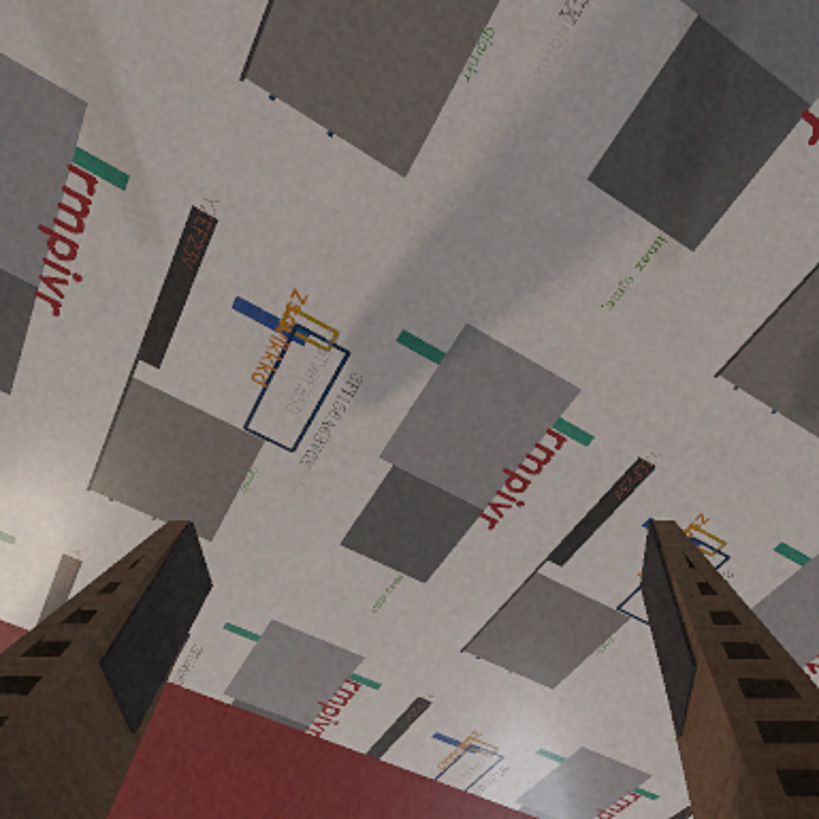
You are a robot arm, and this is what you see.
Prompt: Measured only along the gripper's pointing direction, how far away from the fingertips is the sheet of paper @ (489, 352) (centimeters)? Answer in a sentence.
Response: In the gripper's forward direction, the gap from the tips to the sheet of paper @ (489, 352) measures 2.2 centimeters.

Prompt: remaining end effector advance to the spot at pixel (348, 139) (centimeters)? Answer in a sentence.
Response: The approach-axis offset between the TCP and the spot at pixel (348, 139) is 2.1 centimeters.

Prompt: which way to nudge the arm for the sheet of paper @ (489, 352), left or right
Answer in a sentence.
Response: To grasp the sheet of paper @ (489, 352), the jaws have to slide right.

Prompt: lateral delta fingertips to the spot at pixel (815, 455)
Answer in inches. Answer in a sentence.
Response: The lateral move that lines the hand up with the spot at pixel (815, 455) is 3.1 inches right.

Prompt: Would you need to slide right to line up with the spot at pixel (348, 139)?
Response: no

